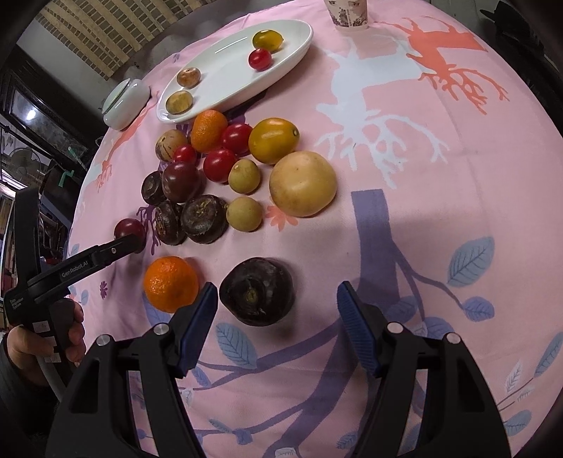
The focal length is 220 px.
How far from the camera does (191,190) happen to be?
18.5 centimetres

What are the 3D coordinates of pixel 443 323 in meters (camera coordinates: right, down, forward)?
(0.103, 0.058, 0.097)

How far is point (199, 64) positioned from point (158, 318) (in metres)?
0.408

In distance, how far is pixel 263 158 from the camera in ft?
0.531

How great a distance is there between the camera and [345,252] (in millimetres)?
136

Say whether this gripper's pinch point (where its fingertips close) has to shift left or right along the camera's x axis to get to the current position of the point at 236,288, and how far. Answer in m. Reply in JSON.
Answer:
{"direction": "left", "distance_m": 0.029}

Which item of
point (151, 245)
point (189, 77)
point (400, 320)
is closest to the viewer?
point (400, 320)

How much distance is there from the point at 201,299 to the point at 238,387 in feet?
0.313

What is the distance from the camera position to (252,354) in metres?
0.139

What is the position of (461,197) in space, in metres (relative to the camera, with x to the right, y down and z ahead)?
(0.127, -0.023, 0.110)

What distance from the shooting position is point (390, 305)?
0.116 m

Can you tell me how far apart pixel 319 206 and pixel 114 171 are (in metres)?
0.405

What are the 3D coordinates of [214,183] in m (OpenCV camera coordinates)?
(-0.061, -0.045, 0.197)

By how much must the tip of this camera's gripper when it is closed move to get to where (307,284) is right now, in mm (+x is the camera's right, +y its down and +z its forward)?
(17, -1, 11)

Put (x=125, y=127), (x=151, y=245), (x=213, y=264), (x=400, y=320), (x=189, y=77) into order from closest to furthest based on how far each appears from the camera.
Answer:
(x=400, y=320) → (x=213, y=264) → (x=151, y=245) → (x=189, y=77) → (x=125, y=127)

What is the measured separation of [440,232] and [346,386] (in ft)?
0.383

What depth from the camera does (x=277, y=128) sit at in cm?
14.9

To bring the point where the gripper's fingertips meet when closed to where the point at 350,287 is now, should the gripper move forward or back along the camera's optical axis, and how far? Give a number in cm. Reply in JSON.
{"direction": "back", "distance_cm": 2.5}

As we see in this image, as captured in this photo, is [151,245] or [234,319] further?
[151,245]

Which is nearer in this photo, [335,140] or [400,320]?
[400,320]

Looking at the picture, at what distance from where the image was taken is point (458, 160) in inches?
4.49

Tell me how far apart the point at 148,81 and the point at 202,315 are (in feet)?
2.154

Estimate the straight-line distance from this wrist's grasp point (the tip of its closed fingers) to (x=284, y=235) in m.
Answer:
0.042

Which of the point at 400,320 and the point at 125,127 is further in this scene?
the point at 125,127

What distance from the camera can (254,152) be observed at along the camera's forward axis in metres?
0.162

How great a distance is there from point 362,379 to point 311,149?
0.174 m

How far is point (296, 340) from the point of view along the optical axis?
0.131 metres
